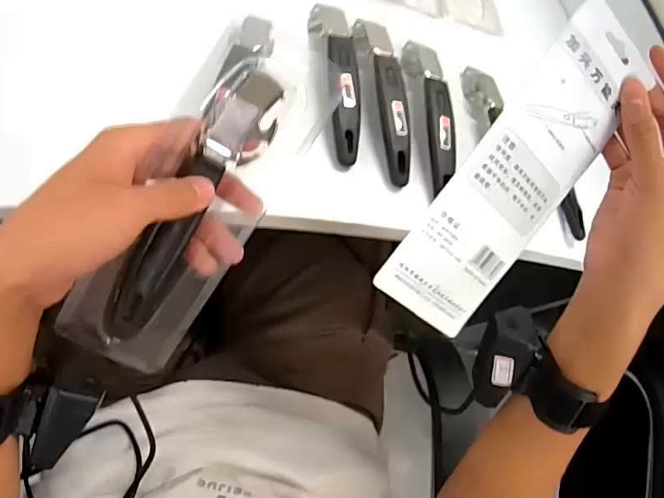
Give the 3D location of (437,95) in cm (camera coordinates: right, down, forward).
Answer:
(9.6, -13.4, 42.5)

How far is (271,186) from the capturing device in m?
0.38

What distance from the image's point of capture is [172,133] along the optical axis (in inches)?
10.29

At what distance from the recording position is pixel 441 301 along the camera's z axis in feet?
0.96

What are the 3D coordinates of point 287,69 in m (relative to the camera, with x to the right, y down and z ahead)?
(-0.029, -0.150, 0.407)

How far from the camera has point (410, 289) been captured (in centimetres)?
28.1

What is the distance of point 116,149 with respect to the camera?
238 mm

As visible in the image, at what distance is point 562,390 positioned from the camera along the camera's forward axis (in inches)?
11.62

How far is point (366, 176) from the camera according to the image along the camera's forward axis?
402 mm

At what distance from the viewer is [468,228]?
10.90 inches

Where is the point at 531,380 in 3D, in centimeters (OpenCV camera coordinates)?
(13.6, 7.7, 31.3)

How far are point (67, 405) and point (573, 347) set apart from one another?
309mm

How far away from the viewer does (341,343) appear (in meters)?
0.50
